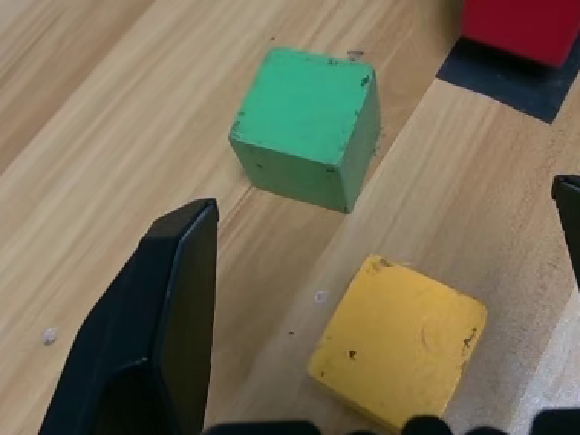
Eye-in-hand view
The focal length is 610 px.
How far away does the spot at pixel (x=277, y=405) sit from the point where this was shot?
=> 20.1 cm
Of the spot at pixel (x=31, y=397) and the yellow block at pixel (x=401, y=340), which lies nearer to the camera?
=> the yellow block at pixel (x=401, y=340)
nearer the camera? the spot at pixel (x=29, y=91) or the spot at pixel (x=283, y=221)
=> the spot at pixel (x=283, y=221)
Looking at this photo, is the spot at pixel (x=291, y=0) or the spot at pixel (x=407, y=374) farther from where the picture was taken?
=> the spot at pixel (x=291, y=0)
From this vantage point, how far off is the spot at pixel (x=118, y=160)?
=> 25.2 cm
